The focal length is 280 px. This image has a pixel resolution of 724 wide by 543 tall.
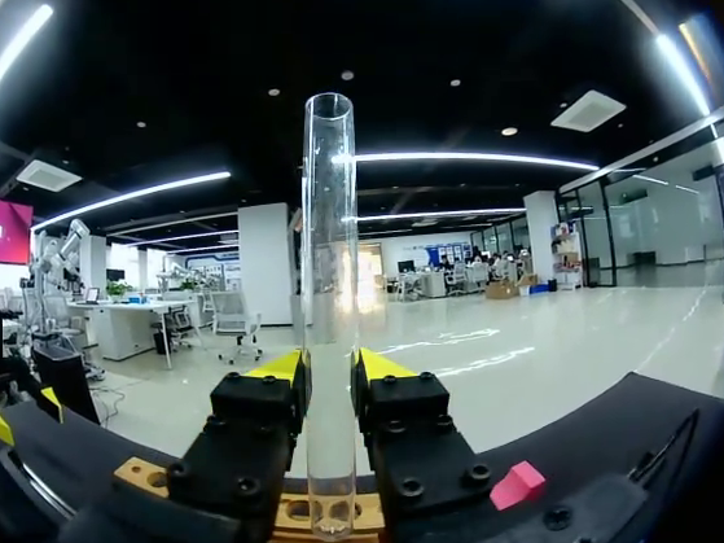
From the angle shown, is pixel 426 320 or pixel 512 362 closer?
pixel 512 362

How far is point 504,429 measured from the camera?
1.382 metres

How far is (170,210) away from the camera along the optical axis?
4699 millimetres

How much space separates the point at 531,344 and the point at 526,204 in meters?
4.584

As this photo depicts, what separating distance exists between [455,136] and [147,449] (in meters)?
4.290

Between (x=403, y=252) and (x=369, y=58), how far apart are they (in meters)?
4.110

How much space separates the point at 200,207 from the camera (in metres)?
4.869

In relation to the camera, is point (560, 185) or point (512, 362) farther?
point (560, 185)

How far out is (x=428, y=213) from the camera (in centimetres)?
542.7

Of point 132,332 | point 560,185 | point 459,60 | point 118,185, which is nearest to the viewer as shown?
point 459,60

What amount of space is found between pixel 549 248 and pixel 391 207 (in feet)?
13.510

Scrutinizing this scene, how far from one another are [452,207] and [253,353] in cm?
468.2

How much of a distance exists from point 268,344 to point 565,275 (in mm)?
6336

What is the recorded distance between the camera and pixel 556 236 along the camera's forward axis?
213.21 inches

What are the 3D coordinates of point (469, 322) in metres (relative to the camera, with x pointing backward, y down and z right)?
(-4.189, 0.838, 1.758)

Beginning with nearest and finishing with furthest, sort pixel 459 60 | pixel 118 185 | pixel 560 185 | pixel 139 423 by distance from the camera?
1. pixel 139 423
2. pixel 459 60
3. pixel 118 185
4. pixel 560 185

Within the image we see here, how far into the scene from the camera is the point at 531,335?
305.9cm

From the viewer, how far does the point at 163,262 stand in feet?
14.334

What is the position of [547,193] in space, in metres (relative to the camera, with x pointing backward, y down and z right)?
(-5.569, -1.840, 4.739)

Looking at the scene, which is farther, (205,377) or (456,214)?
(456,214)

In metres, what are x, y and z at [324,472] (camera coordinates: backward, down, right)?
(-0.093, 0.086, -0.014)

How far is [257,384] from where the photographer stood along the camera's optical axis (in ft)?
0.255

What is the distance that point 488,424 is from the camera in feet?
4.864
